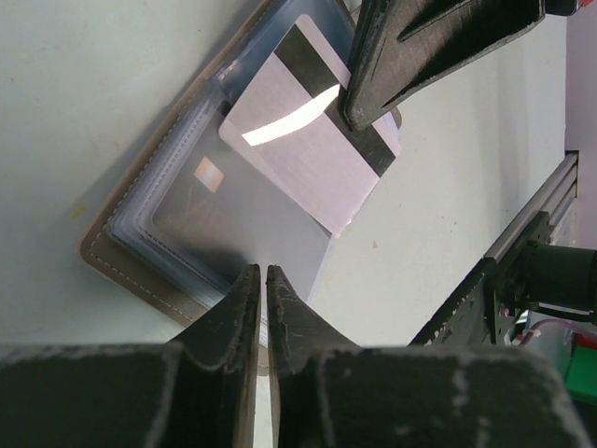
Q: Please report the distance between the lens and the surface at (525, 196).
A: roughly 18.8 inches
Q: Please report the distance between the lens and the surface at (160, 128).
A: roughly 5.3 inches
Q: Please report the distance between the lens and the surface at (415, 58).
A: roughly 6.4 inches
